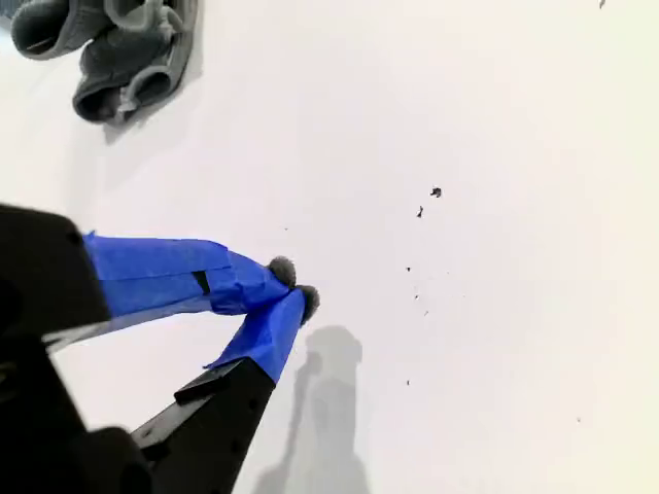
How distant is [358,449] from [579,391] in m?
0.064

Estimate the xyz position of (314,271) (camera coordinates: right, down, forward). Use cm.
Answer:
(-0.7, 0.9, 17.5)

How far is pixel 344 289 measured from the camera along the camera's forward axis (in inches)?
6.47

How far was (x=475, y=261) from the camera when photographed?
0.141 meters

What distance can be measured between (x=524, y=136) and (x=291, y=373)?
110 millimetres

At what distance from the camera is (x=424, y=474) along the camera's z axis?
128mm

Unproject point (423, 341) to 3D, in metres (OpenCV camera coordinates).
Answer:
(0.027, 0.029, 0.141)

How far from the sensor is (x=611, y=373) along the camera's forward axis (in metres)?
0.113

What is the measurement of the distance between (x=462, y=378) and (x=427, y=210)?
5.6cm

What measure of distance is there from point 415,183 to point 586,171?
53 mm

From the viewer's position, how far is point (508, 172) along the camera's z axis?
0.146m

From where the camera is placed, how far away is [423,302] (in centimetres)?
14.6

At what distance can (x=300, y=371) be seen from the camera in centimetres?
16.2

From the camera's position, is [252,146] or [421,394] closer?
[421,394]

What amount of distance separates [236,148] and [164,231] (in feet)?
0.184

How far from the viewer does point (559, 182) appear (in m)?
0.136

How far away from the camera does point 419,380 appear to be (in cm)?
13.8

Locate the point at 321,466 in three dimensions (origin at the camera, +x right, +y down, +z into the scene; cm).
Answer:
(-0.4, 6.8, 14.5)

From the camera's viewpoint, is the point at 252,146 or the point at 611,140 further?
the point at 252,146

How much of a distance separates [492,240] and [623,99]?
54 mm

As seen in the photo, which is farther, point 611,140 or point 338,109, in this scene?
point 338,109
